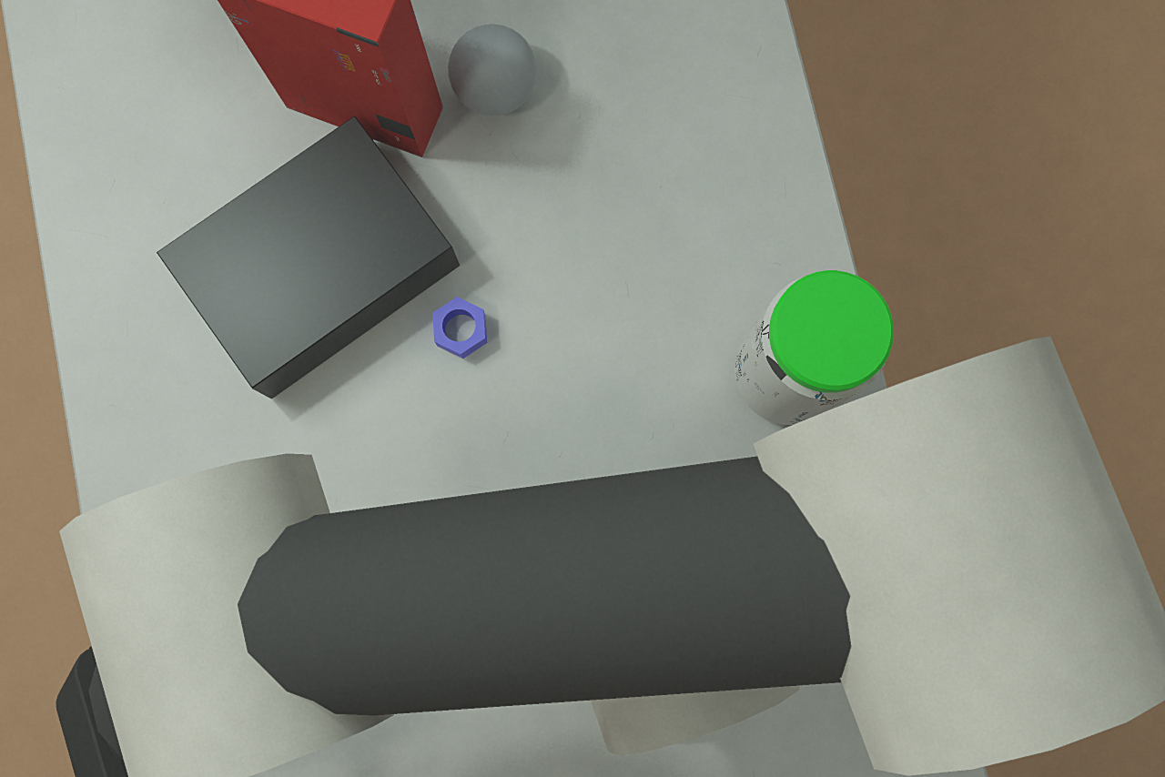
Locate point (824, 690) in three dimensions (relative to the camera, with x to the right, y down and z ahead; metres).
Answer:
(0.149, 0.186, 0.731)

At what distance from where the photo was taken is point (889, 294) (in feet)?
5.108

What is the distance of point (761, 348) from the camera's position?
2.115ft

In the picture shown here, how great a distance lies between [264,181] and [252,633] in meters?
0.383

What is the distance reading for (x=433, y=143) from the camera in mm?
783

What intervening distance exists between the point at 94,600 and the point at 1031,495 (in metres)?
0.327

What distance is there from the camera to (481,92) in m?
0.740

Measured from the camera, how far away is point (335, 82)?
696 millimetres

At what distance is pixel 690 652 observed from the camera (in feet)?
1.239

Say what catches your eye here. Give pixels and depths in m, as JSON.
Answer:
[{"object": "jar", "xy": [814, 347], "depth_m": 0.619}, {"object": "nut", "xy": [453, 311], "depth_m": 0.753}]

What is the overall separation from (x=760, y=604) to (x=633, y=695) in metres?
0.069

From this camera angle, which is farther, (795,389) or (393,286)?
(393,286)

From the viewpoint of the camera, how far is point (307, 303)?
719 mm

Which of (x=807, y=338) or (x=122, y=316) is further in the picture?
(x=122, y=316)

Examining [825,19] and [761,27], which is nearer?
[761,27]

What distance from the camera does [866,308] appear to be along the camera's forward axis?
62.2 centimetres

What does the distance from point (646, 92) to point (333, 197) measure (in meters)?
0.219

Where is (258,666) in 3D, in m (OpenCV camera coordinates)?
(-0.116, 0.099, 0.424)
